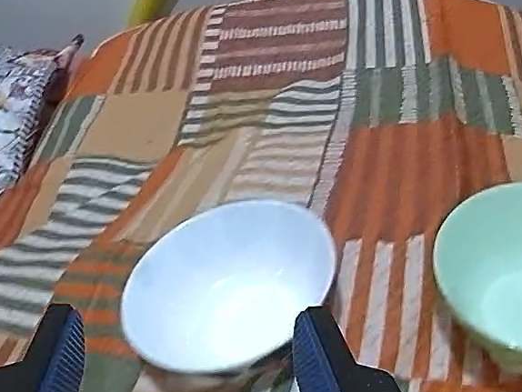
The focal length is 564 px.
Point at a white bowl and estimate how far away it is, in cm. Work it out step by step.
Position in the image: (227, 298)
Edges: (134, 350), (324, 223)
Apparent span = sqrt((324 - 134)**2 + (350 - 223)**2) = 229 px
Real span ~ 14.5 cm
Distance = focal length * real span / apparent span = 564 * 14.5 / 229 = 35.7 cm
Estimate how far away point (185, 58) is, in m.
0.76
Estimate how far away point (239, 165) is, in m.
0.54
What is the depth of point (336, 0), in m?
0.73
